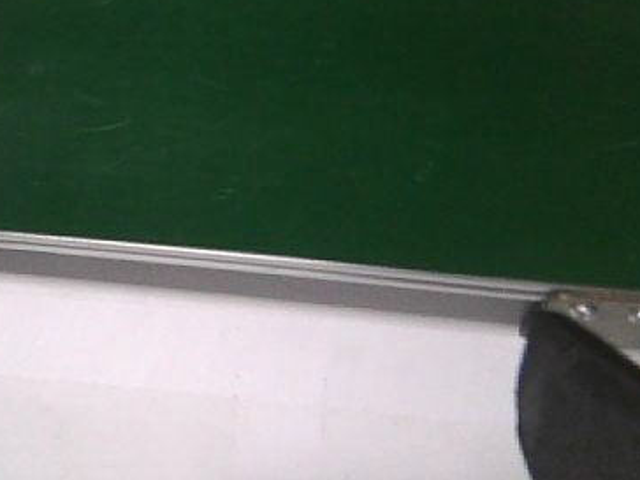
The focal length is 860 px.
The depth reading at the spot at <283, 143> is 26cm.
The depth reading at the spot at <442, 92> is 26cm.
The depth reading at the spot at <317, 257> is 25cm.
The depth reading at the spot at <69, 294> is 33cm.
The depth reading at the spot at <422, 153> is 26cm.
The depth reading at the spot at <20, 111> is 27cm.
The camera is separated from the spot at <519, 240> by 25cm.
